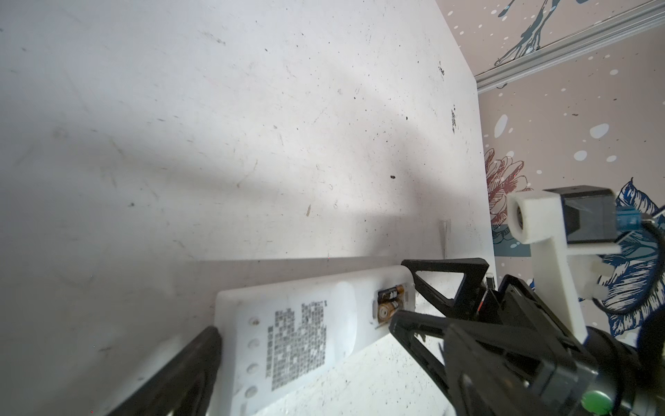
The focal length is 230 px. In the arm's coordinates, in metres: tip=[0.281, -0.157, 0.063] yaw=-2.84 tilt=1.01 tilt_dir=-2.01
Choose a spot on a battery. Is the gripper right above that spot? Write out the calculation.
Battery: pixel (386, 295)
Spot straight below the gripper: (285, 324)
Gap right in the image ≈ 0.094 m
Gap up in the image ≈ 0.002 m
Image right, in the arm's axes = (cos(yaw), sin(yaw)) = (cos(-2.84), sin(-2.84)) = (-0.955, -0.297)
Image up, in the arm's axes = (-sin(yaw), cos(yaw)) = (0.297, -0.955)
Move = gap right × image right + gap up × image up = 0.094 × (-0.955, -0.297) + 0.002 × (0.297, -0.955) = (-0.089, -0.030) m
Target = tip + move = (0.281, -0.157) + (-0.089, -0.030) = (0.192, -0.187) m
Distance to move = √((-0.089)² + (-0.030)²) = 0.094 m
Lined up (within 0.02 m)? 0.094 ≥ 0.02, so no
